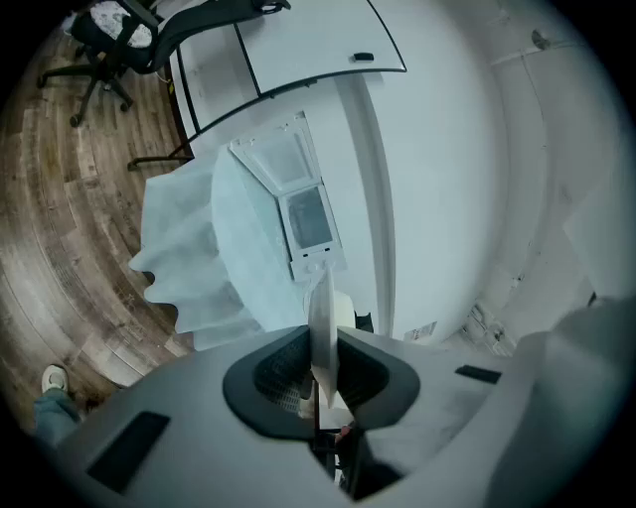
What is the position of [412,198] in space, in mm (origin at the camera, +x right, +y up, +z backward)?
(739, 434, -1028)

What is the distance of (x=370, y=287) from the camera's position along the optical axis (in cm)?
163.7

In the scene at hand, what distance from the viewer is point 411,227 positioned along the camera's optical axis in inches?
45.05

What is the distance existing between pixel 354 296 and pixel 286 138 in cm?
164.1

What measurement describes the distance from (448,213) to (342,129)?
1.16 m

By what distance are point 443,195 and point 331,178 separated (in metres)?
0.97

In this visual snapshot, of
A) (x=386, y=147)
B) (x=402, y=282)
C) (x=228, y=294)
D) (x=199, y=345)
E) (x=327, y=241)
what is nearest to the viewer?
(x=228, y=294)

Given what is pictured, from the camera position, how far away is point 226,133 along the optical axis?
0.81 meters

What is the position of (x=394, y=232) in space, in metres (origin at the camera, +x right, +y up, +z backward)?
(0.631, 0.180, -1.174)

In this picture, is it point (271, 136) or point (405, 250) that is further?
point (405, 250)

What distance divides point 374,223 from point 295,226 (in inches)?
32.96

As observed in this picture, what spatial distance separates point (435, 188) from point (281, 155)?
3.987 feet

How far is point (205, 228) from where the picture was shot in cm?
27.9

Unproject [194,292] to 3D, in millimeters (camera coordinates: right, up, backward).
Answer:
(-313, -97, -309)

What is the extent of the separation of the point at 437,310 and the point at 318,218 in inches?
87.34

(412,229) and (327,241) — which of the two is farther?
(412,229)

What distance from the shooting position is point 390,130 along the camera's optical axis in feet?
2.61

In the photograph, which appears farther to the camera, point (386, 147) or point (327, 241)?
point (386, 147)

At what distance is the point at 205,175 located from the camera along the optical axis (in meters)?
0.30

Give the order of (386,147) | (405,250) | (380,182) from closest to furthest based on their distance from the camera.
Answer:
(386,147) < (380,182) < (405,250)

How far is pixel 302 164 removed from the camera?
0.53 meters

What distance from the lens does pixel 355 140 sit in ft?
3.12

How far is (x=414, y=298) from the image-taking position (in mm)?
1562
